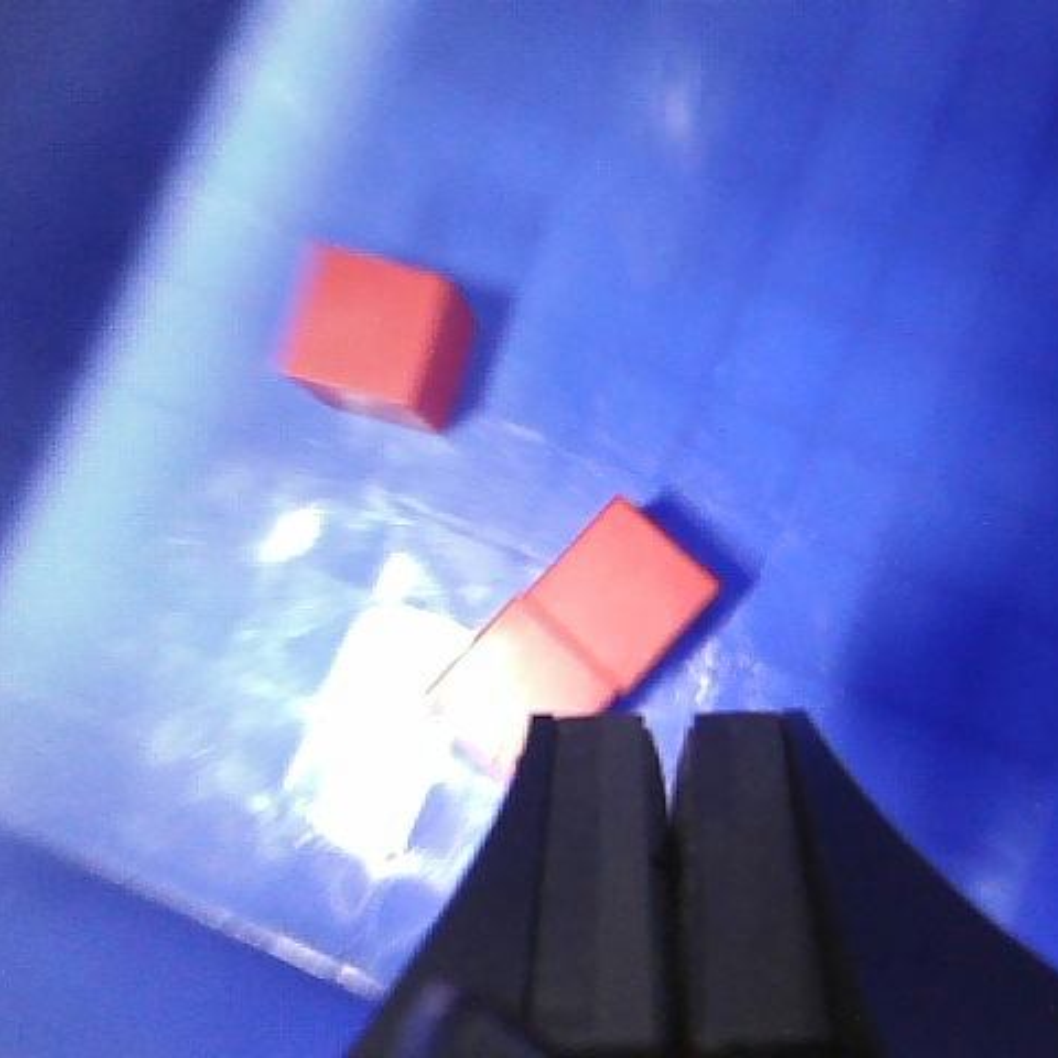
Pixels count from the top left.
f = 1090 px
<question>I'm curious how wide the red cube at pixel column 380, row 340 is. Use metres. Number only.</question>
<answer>0.048</answer>
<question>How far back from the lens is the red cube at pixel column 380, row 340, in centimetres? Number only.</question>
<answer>29.8</answer>
